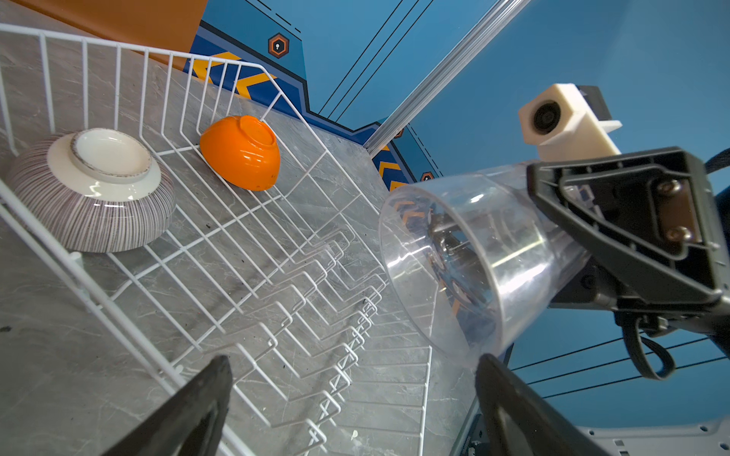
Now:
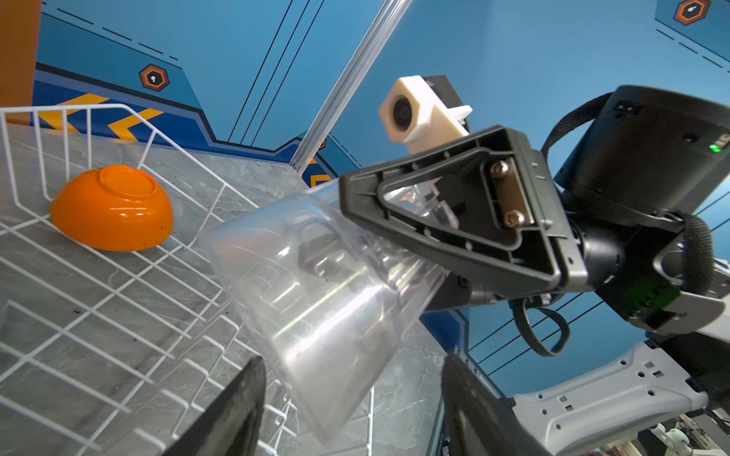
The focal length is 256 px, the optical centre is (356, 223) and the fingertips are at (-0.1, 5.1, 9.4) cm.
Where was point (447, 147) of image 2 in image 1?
[622, 158]
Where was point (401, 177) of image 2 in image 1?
[576, 176]
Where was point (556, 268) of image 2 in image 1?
[717, 286]
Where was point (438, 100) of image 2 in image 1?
[590, 110]
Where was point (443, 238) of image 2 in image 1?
[610, 234]
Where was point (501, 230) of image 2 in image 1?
[662, 242]
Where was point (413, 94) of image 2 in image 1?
[567, 101]
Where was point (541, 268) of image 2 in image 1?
[703, 282]
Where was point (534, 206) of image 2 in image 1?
[703, 227]
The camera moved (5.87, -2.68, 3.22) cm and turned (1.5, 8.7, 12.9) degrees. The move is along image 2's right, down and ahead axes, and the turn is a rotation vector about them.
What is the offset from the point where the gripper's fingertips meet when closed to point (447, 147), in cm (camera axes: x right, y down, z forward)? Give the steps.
Match in image 1: (622, 158)
Lens distortion: small
Corrected for the turn = (622, 158) rotated by (-1.5, -8.7, -12.9) degrees = (534, 126)
Shift in x = 534 - 447 = 87 px
Pixels from centre = 534 - 356 = 178 px
Depth = (focal length · move right - pixels from centre · move ahead) / shift = (256 · 5.87 - 178 · 3.22) / 87 = (1502.72 - 573.16) / 87 = 929.56 / 87 = 10.7 cm
Right of the camera ≈ 3.8 cm
Down from the camera ≈ -3.0 cm
Offset = (right, down, depth) - fingertips = (3.8, -3.0, 10.7) - (-0.1, 5.1, 9.4) = (3.9, -8.1, 1.3) cm
Between the fingers? no
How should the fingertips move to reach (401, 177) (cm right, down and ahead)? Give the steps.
Match in image 1: (576, 176)
Lens distortion: small
Corrected for the turn = (576, 176) rotated by (-1.5, -8.7, -12.9) degrees = (502, 149)
Shift in x = 502 - 401 = 101 px
Pixels from centre = 502 - 356 = 146 px
Depth = (focal length · move right - pixels from centre · move ahead) / shift = (256 · 5.87 - 146 · 3.22) / 101 = (1502.72 - 470.12) / 101 = 1032.6 / 101 = 10.2 cm
Right of the camera = (x - centre x) · depth / focal length = (401 - 356) · 10.2 / 256 = 1.8 cm
Down from the camera = (y - centre y) · depth / focal length = (177 - 223) · 10.2 / 256 = -1.8 cm
Offset = (right, down, depth) - fingertips = (1.8, -1.8, 10.2) - (-0.1, 5.1, 9.4) = (1.9, -6.9, 0.8) cm
Between the fingers? no
